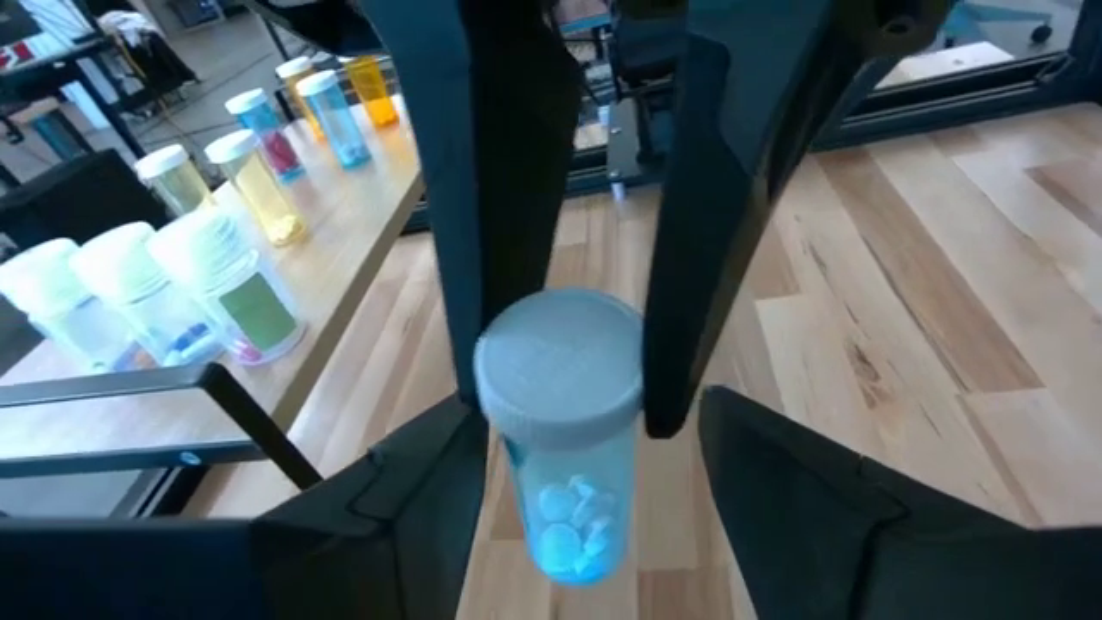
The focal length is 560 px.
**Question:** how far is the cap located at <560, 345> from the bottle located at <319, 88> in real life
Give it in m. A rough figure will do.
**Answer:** 0.35

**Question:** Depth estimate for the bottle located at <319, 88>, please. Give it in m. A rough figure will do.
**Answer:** 0.36

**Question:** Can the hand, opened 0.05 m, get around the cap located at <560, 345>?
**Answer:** Yes

